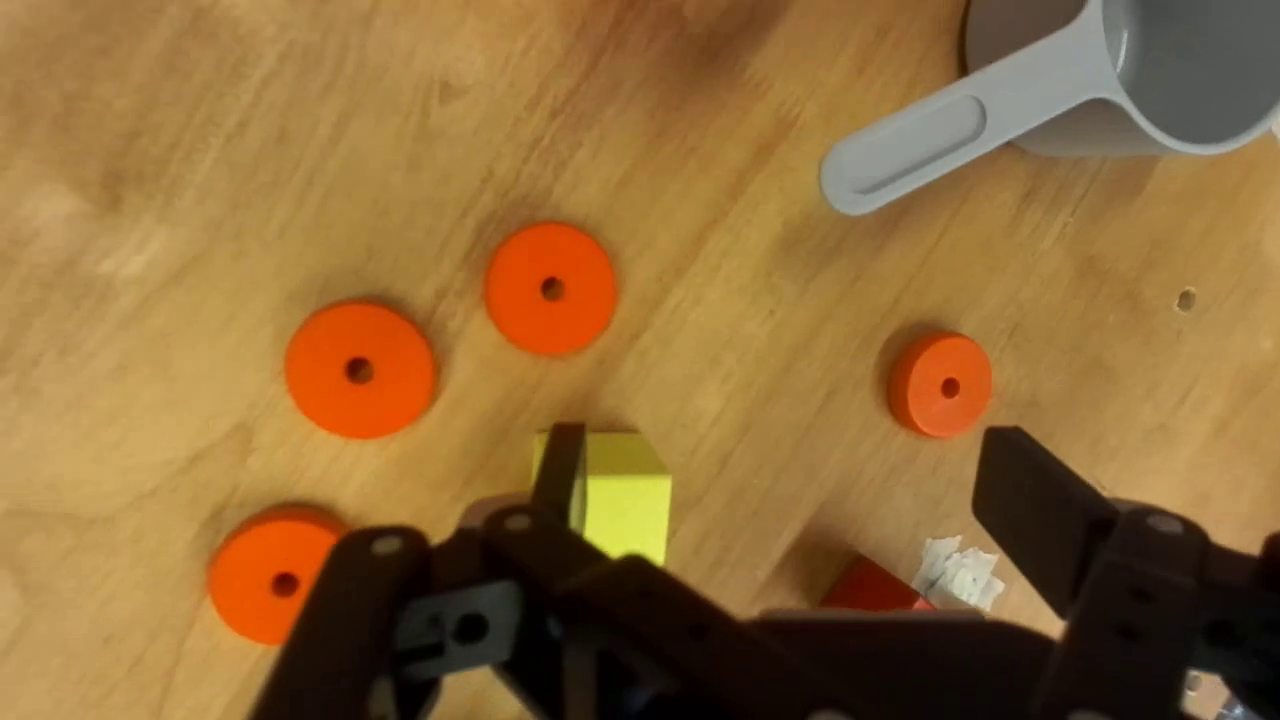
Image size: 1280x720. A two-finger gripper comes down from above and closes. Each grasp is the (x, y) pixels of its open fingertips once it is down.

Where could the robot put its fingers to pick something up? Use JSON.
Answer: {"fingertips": [[908, 462], [955, 300]]}

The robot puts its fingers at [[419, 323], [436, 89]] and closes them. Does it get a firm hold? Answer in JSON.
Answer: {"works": false, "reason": "finger_hits_object"}

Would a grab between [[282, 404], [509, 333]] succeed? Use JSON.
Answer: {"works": false, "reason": "blocked"}

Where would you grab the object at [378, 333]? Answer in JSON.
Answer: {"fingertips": [[244, 336], [470, 395]]}

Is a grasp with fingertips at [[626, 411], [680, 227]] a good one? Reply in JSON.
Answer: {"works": false, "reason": "misses"}

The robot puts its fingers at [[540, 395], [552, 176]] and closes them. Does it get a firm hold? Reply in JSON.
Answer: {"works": true}

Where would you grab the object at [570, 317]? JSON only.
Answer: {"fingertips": [[519, 384], [574, 190]]}

